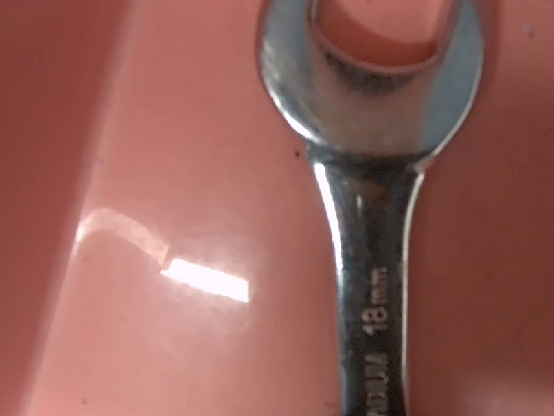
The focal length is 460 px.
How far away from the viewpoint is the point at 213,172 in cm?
8.1

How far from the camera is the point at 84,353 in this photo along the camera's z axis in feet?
0.320

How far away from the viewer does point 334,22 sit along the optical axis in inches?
2.76

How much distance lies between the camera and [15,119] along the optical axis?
0.074m

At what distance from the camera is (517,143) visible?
0.069m

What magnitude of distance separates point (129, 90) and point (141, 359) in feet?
0.154

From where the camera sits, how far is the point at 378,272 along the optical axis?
7.8 cm

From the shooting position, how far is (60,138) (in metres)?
0.081

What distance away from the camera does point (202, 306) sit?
89 millimetres

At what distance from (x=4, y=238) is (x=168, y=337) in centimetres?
3.0

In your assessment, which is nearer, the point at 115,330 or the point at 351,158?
the point at 351,158

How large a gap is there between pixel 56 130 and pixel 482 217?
69mm

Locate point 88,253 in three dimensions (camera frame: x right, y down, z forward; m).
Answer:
(-0.032, 0.007, 0.090)

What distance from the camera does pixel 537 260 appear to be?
0.074 m

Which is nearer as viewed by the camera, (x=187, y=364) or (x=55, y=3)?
(x=55, y=3)

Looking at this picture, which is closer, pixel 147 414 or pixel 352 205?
pixel 352 205

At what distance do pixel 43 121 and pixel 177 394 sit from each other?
0.052 metres

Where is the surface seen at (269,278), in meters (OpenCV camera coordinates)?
(-0.001, 0.012, 0.085)

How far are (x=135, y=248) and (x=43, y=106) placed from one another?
2.5 cm

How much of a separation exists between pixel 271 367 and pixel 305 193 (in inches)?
1.30

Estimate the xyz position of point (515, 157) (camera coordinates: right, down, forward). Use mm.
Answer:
(40, -8, 70)
